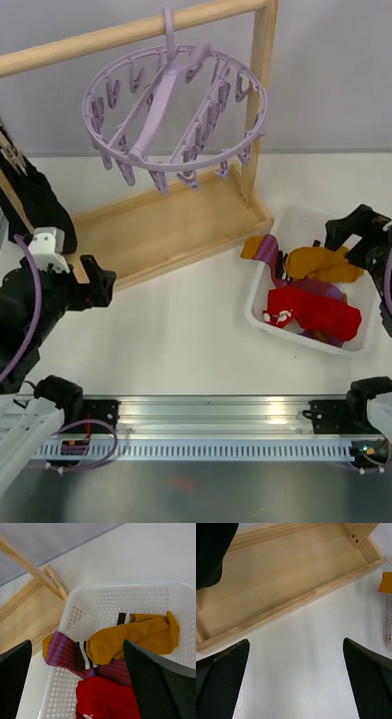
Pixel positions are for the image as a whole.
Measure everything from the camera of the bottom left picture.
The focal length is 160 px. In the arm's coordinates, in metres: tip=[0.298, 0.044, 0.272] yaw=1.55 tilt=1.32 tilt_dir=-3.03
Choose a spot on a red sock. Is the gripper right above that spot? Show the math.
Red sock: at (108, 699)
Where the gripper would land: (130, 672)
Gap right in the image ≈ -0.041 m
Gap up in the image ≈ -0.054 m
Image right, in the arm's axes = (cos(yaw), sin(yaw)) = (cos(1.55), sin(1.55)) = (0.021, 1.000)
Image up, in the arm's axes = (-sin(yaw), cos(yaw)) = (-1.000, 0.021)
Move = gap right × image right + gap up × image up = -0.041 × (0.021, 1.000) + (-0.054) × (-1.000, 0.021) = (0.053, -0.042) m
New position = tip + move = (0.298, 0.044) + (0.053, -0.042) = (0.351, 0.002) m
Distance to move = √(0.053² + (-0.042)²) = 0.068 m
Lined up (within 0.02 m)? 0.068 ≥ 0.02, so no
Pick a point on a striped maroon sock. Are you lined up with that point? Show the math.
Striped maroon sock: at (65, 653)
Where the gripper would land: (130, 672)
Gap right in the image ≈ -0.116 m
Gap up in the image ≈ 0.037 m
Image right, in the arm's axes = (cos(yaw), sin(yaw)) = (cos(1.55), sin(1.55)) = (0.021, 1.000)
Image up, in the arm's axes = (-sin(yaw), cos(yaw)) = (-1.000, 0.021)
Move = gap right × image right + gap up × image up = -0.116 × (0.021, 1.000) + 0.037 × (-1.000, 0.021) = (-0.039, -0.115) m
New position = tip + move = (0.298, 0.044) + (-0.039, -0.115) = (0.259, -0.071) m
Distance to move = √((-0.039)² + (-0.115)²) = 0.121 m
Lined up (within 0.02 m)? 0.121 ≥ 0.02, so no
